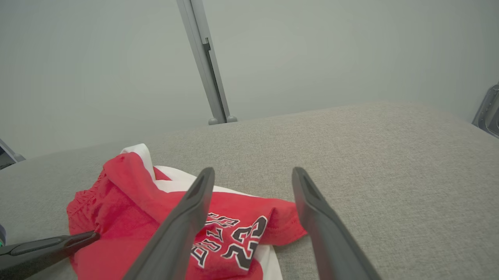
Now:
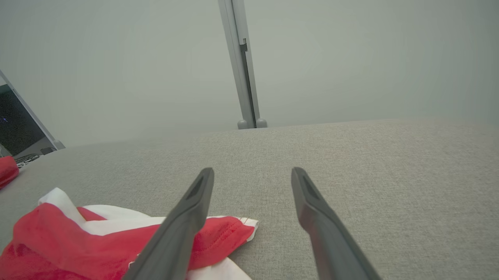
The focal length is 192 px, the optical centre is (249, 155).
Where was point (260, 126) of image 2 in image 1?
[229, 121]
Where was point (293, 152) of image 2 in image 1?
[254, 141]
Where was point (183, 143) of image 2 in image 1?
[149, 142]
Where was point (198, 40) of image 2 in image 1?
[160, 40]
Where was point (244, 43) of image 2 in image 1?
[206, 42]
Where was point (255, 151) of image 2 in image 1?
[219, 143]
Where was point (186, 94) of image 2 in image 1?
[152, 96]
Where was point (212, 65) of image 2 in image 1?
[177, 65]
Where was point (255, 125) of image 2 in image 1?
[225, 121]
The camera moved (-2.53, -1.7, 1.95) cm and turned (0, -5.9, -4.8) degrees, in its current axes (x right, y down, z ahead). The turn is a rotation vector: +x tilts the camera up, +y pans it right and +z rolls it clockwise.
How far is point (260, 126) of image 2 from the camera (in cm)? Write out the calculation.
Match in image 1: (229, 121)
Lens distortion: small
Corrected for the turn = (229, 121) rotated by (0, 5.9, 4.8) degrees = (252, 120)
Parallax in x = 252 − 260 = -8 px, too small to triangulate
Estimated depth ≈ 73.3 cm
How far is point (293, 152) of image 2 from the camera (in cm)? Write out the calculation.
Match in image 1: (254, 141)
Lens distortion: small
Corrected for the turn = (254, 141) rotated by (0, 5.9, 4.8) degrees = (275, 142)
Parallax in x = 275 − 293 = -18 px
Pixels from centre = 275 − 249 = 26 px
Depth = (focal length × move right − pixels from centre × move ahead) ÷ parallax = (192 × (-2.53) − 26 × 1.95) ÷ (-18) = (-485.76 − 50.7) ÷ (-18) = -536.46 ÷ (-18) = 29.8 cm
